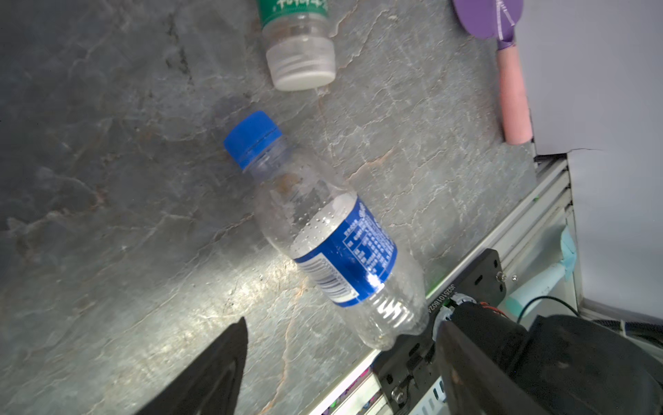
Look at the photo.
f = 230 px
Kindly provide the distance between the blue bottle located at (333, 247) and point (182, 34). About 141 millimeters.
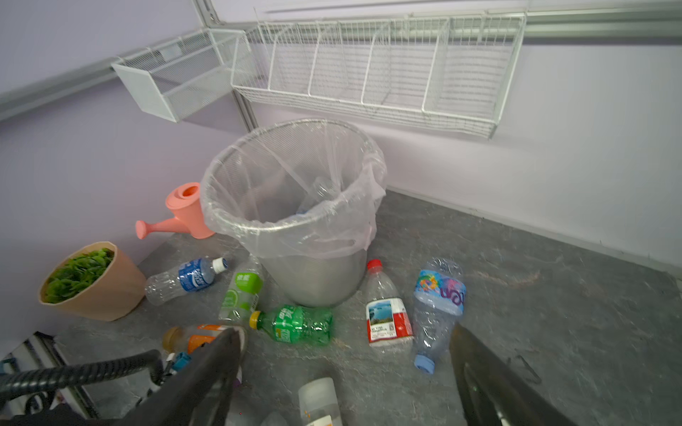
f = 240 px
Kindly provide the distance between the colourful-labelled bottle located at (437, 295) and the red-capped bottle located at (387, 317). About 101 millimeters.
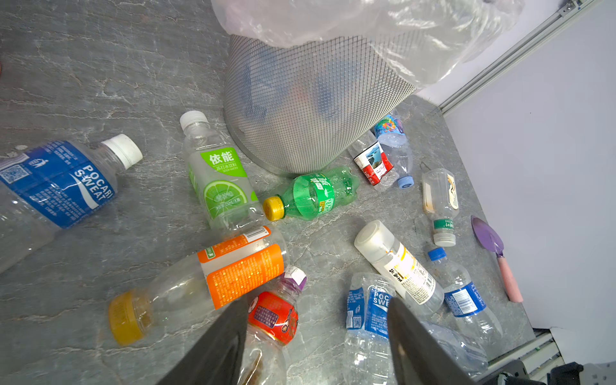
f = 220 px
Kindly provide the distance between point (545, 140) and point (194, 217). About 867 millimeters.
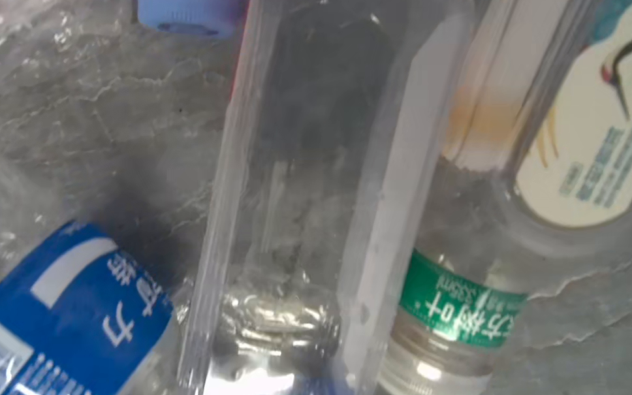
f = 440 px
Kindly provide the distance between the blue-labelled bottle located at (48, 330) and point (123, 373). About 25 millimeters.
